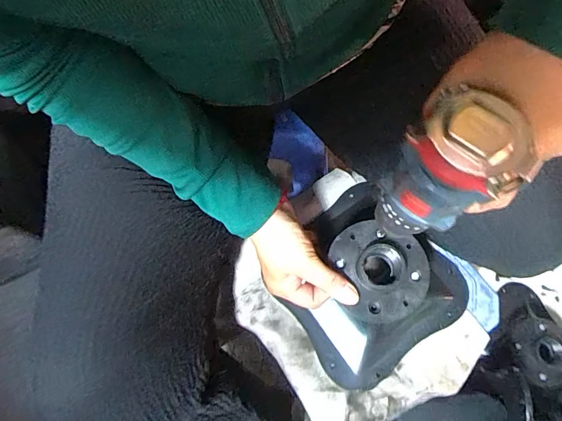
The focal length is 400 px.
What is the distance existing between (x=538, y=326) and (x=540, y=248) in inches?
11.84

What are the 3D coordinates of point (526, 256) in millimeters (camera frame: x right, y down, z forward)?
(252, 48, 410)

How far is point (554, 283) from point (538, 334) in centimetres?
14.1

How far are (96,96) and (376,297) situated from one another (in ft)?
0.960

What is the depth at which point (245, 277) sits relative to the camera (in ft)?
1.460

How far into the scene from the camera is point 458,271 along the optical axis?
1.491 ft

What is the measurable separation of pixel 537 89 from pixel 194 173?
0.244 meters

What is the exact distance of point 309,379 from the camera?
41.4 centimetres

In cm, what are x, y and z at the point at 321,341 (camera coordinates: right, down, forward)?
(4.4, 14.1, 43.0)

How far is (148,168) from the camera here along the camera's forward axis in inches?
13.48

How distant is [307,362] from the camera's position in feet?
1.374

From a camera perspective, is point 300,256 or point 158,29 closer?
point 158,29

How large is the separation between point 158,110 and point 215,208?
0.095 m

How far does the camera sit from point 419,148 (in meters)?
0.215

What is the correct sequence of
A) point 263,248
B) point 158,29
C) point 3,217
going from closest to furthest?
point 158,29
point 263,248
point 3,217

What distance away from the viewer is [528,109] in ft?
0.710

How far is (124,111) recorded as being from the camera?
12.30 inches

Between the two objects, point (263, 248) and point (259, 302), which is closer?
point (263, 248)

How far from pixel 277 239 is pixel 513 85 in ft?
0.710

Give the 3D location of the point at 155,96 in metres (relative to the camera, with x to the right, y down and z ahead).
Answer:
(-0.100, -0.091, 0.317)

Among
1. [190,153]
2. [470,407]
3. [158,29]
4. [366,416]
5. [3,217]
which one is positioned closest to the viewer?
[158,29]

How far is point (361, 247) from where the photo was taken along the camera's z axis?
388 millimetres

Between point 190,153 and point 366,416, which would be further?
point 366,416
